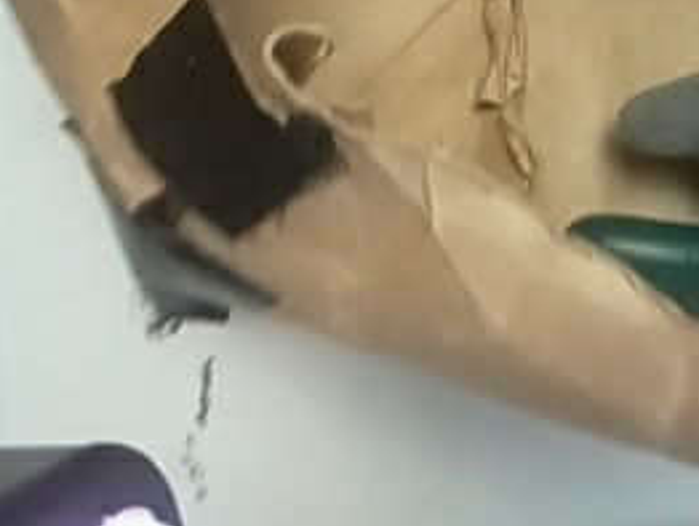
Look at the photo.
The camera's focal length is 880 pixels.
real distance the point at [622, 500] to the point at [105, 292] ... 146 millimetres
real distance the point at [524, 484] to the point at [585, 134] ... 94 millimetres
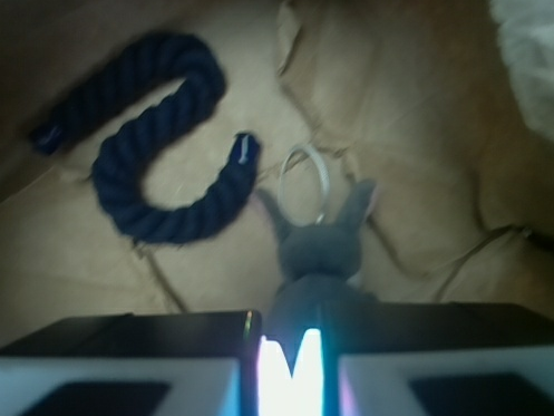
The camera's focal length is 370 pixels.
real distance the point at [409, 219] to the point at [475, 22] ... 87 millimetres
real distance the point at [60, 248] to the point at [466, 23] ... 206 millimetres
